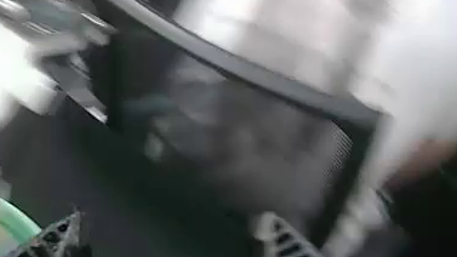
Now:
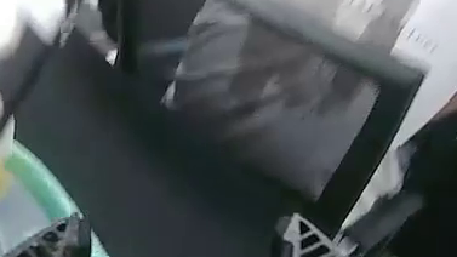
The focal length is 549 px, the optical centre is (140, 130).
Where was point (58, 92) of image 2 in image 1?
[50, 152]
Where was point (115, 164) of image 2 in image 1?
[107, 217]
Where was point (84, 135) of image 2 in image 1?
[75, 190]
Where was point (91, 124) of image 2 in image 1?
[82, 180]
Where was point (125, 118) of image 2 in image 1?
[114, 172]
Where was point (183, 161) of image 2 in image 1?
[172, 210]
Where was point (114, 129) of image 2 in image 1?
[104, 183]
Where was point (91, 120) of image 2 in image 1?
[82, 176]
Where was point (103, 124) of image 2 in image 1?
[94, 179]
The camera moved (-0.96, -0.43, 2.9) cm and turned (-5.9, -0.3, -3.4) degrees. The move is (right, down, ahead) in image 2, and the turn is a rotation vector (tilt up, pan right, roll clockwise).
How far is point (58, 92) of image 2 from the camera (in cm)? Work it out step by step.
In image 1: (50, 152)
Lens distortion: small
Without the rotation = (50, 152) rotated by (5.9, 0.3, 3.4) degrees = (53, 90)
Parallax in x = 53 - 58 = -5 px, too small to triangulate
Depth ~ 57.9 cm
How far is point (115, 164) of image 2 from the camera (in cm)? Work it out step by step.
In image 1: (107, 217)
Lens distortion: small
Without the rotation = (107, 217) rotated by (5.9, 0.3, 3.4) degrees = (107, 158)
Parallax in x = 107 - 115 = -8 px, too small to triangulate
Depth ~ 51.6 cm
